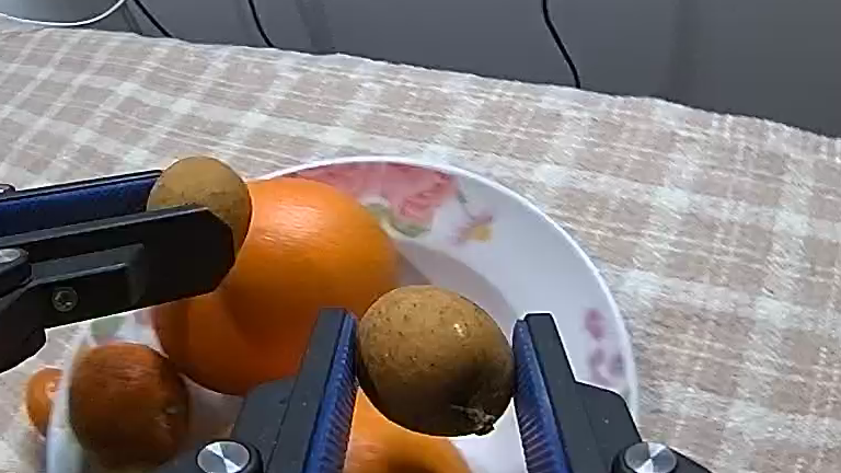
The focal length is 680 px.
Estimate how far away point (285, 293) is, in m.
0.171
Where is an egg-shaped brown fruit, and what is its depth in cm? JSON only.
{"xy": [431, 360], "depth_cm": 10.7}
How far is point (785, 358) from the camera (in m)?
0.186
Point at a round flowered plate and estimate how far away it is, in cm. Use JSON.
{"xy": [462, 232], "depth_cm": 21.6}
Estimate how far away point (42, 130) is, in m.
0.351
